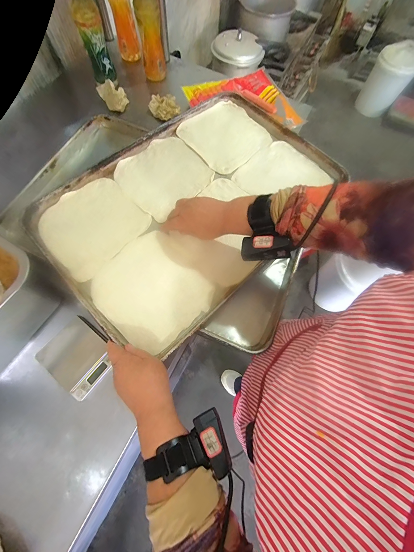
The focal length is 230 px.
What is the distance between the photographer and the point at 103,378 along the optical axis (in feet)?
1.419

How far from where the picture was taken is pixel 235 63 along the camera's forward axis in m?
1.216

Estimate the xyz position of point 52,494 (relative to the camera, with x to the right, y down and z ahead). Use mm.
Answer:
(-247, 349, 367)

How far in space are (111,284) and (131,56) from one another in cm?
85.8

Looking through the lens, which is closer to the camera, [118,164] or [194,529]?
[194,529]

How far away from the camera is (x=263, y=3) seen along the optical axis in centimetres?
143.5

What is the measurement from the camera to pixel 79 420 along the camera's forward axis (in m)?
0.408

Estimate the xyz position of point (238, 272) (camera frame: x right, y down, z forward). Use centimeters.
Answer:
(6.1, -0.6, 44.3)

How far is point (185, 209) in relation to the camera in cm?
40.5

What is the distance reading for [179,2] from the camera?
3.634ft

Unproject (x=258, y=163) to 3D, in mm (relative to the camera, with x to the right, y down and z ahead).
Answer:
(122, -269, 549)

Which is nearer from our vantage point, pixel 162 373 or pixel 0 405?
pixel 162 373

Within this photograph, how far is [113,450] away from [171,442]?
0.201 m

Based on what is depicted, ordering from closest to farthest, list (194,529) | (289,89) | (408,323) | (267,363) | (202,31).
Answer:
(408,323) → (194,529) → (267,363) → (202,31) → (289,89)

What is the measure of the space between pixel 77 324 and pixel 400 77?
109.92 inches

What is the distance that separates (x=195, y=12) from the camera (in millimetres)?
1218

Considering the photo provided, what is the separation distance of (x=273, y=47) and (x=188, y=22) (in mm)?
501

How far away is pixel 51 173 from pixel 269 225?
0.528 metres

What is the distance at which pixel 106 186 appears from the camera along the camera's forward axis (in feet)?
1.652

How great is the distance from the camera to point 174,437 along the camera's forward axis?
27.9cm

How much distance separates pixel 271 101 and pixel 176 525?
97.2cm

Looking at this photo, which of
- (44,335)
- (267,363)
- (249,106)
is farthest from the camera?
(249,106)

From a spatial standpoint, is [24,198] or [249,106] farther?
[249,106]
